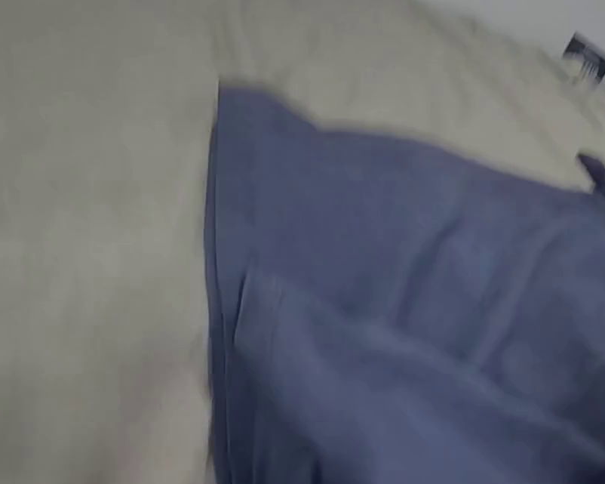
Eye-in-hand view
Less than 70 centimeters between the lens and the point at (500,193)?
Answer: Yes.
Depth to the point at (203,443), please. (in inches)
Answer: 6.2 inches.
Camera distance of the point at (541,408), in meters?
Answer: 0.218 meters.
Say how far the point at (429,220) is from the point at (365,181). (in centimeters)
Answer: 5.0 centimeters.
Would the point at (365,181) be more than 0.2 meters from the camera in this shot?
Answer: Yes.
